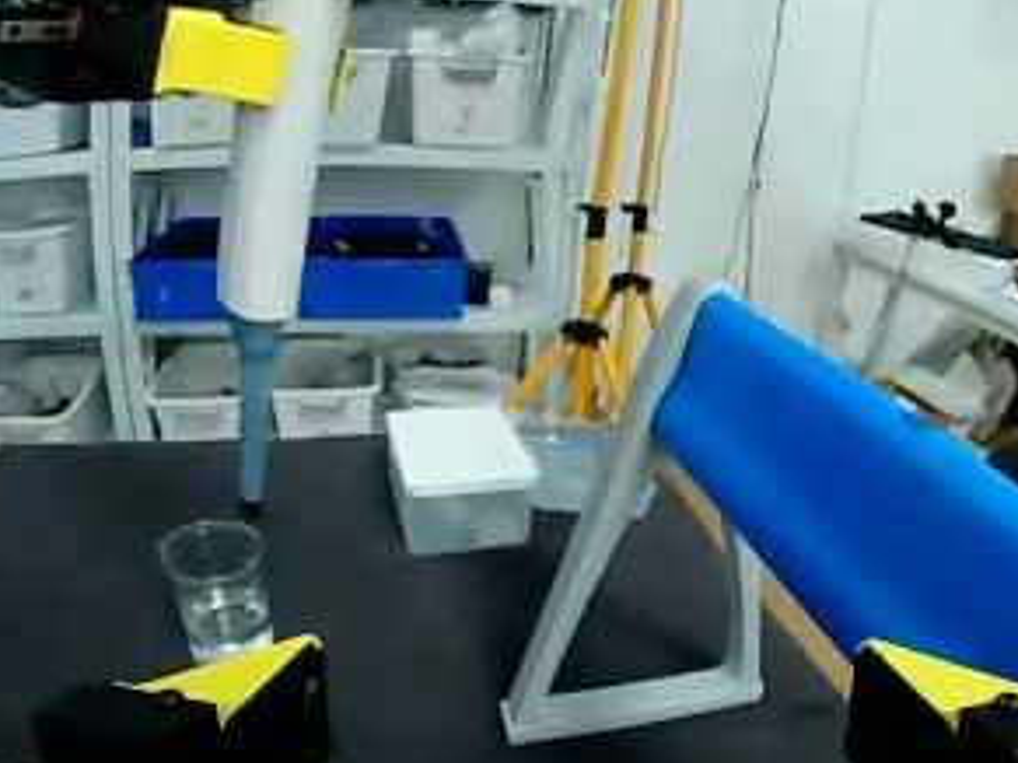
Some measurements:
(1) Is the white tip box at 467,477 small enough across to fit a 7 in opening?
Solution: yes
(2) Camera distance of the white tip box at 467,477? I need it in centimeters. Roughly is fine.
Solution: 55
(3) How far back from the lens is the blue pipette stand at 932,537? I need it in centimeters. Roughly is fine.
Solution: 18
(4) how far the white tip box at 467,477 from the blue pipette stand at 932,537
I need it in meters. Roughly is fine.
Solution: 0.42
